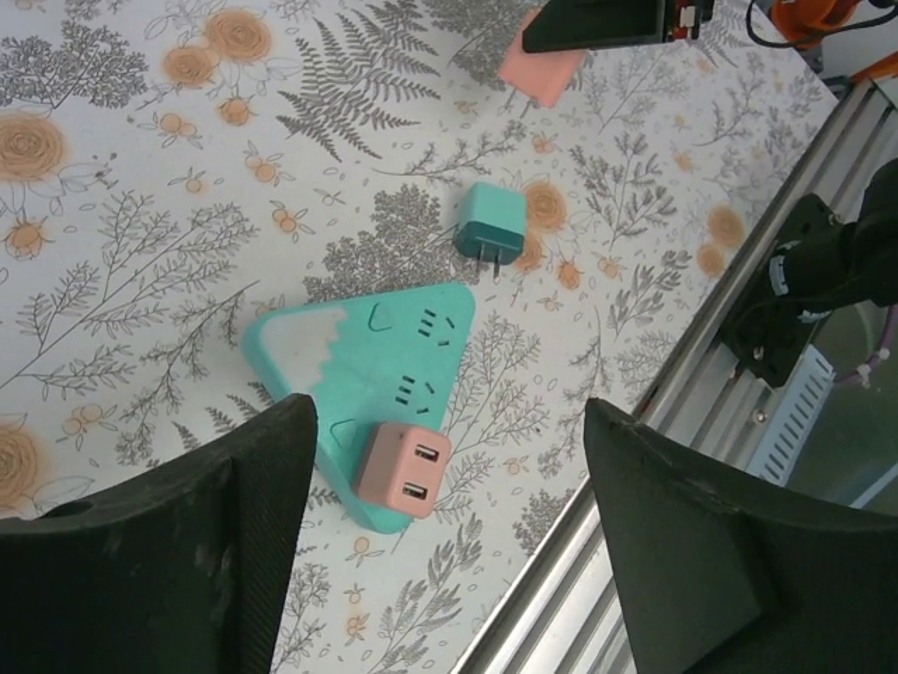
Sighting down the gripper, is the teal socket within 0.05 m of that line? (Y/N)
N
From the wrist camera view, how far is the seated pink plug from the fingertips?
0.112 m
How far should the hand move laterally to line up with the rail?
right by 0.187 m
